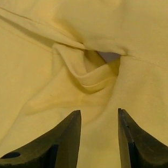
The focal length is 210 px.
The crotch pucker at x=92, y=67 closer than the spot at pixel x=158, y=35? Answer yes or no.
no

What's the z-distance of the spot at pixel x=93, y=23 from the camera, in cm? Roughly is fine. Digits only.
28

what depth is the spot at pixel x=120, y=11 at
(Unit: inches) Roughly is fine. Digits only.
10

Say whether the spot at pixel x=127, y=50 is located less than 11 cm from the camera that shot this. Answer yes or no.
no

